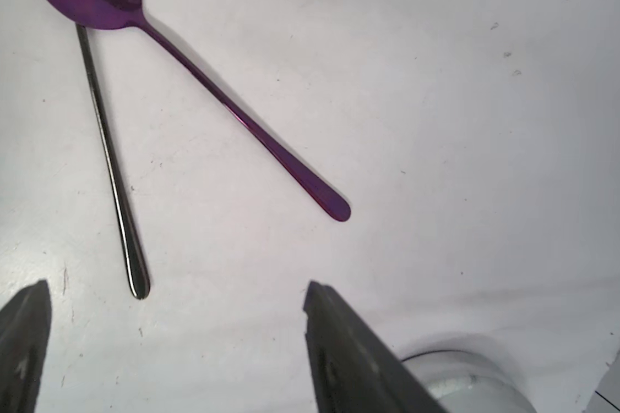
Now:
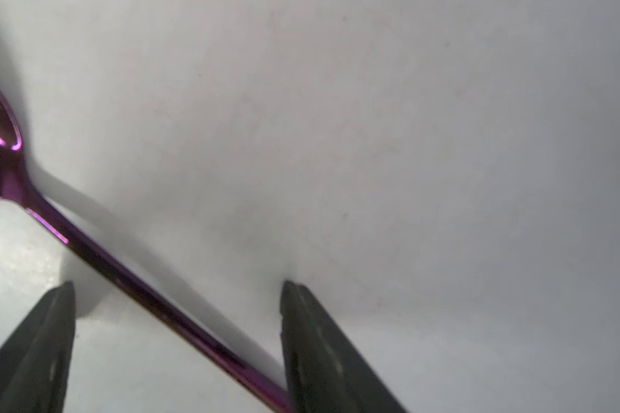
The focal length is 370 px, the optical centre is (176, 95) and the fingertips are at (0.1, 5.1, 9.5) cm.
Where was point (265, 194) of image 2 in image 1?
[254, 24]
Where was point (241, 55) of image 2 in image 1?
out of view
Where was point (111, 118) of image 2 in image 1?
out of view
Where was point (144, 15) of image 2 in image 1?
out of view
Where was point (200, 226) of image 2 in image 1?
[225, 42]
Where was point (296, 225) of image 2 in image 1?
[269, 41]
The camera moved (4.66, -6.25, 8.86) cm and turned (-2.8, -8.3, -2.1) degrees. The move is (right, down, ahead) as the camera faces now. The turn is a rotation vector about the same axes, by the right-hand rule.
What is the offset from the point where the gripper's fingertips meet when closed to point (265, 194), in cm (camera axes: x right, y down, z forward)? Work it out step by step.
Same point in image 1: (254, 24)
Lens distortion: small, but non-square pixels can throw off triangulation
Depth: about 8.9 cm
Right of the camera: about 2.2 cm
Down from the camera: about 2.2 cm
Offset = (right, down, depth) - fingertips = (2.2, 2.2, 8.9) - (0.1, 5.1, 9.5) = (2.1, -2.9, -0.6) cm
If I closed now, would that point be between the fingertips? no
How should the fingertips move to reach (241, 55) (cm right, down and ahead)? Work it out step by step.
Same point in image 1: out of view, so can't triangulate
Depth: about 8.2 cm
Right of the camera = (x - centre x) * depth / focal length = (241 - 176) * 8.2 / 370 = 1.4 cm
Down from the camera = (y - centre y) * depth / focal length = (55 - 95) * 8.2 / 370 = -0.9 cm
Offset = (right, down, depth) - fingertips = (1.4, -0.9, 8.2) - (0.1, 5.1, 9.5) = (1.3, -6.0, -1.3) cm
If I closed now, would that point be between the fingertips? no
